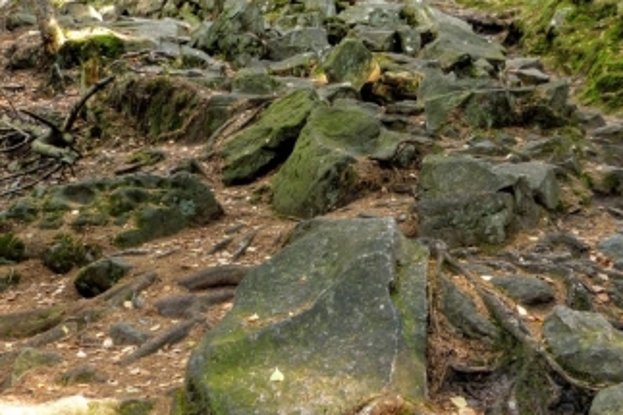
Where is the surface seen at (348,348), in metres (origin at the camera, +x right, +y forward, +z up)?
(0.20, 4.32, -0.77)

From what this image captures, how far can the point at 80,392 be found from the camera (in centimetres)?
492

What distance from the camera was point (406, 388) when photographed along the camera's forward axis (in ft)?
13.8

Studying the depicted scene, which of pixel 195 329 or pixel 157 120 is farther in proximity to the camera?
pixel 157 120

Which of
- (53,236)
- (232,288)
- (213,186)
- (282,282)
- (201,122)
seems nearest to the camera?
(282,282)

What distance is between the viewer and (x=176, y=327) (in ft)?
18.5

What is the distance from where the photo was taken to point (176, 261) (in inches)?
275

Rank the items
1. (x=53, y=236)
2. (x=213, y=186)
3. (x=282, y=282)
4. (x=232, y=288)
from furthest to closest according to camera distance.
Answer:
1. (x=213, y=186)
2. (x=53, y=236)
3. (x=232, y=288)
4. (x=282, y=282)

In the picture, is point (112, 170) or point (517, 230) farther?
point (112, 170)

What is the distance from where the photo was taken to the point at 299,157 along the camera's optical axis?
8314 mm

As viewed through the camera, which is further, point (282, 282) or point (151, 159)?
point (151, 159)

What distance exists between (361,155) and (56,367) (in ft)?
12.7

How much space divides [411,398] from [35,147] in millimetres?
7753

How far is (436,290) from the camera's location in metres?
5.00

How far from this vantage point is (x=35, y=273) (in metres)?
7.22

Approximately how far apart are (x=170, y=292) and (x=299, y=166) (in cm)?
238

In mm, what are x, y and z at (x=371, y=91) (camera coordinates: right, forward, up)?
(835, 10831, 1607)

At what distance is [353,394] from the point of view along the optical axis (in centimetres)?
405

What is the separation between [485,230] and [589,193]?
1.80m

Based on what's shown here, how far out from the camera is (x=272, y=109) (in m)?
9.86

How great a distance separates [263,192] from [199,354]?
14.5 feet

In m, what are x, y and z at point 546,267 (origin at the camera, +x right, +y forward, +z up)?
(1.76, 5.78, -0.45)

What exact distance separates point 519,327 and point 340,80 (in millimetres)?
7204
